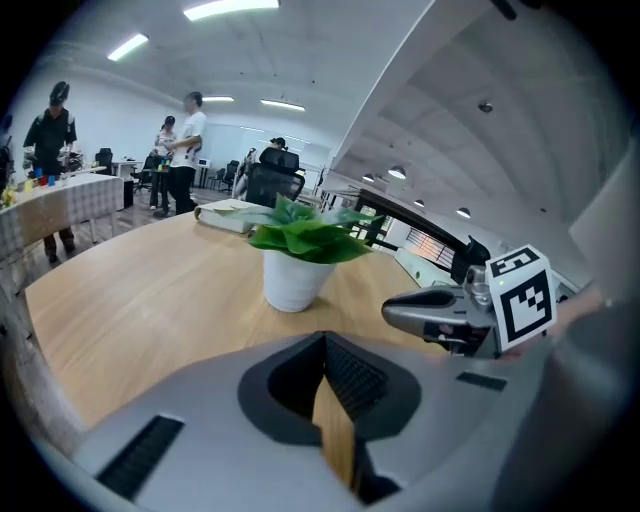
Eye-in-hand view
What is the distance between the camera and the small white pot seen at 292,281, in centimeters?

18.7 cm

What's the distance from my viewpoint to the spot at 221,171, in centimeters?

408.1 cm

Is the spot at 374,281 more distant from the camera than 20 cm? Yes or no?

yes

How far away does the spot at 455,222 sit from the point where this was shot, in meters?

4.770 m

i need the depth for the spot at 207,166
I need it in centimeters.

387.0 cm

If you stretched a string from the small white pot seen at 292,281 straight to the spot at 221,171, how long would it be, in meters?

5.837 m

